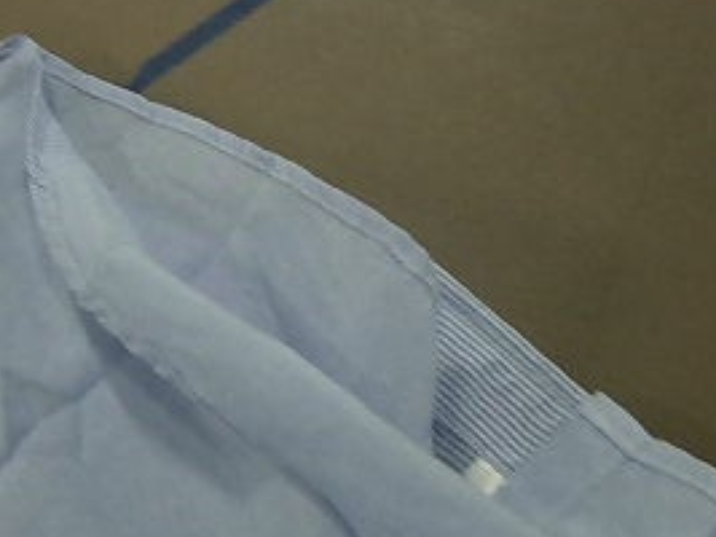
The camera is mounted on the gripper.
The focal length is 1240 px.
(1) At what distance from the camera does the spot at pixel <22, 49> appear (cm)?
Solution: Around 48.4 centimeters
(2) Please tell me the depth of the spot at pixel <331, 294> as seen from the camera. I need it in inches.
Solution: Around 16.2 inches
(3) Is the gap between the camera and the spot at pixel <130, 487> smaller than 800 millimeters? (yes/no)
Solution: Yes
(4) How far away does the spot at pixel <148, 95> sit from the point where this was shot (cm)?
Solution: Around 47.2 centimeters
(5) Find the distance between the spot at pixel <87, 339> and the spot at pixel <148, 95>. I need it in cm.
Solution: Around 10.5 centimeters
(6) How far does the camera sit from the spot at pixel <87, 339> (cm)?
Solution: Around 41.8 centimeters
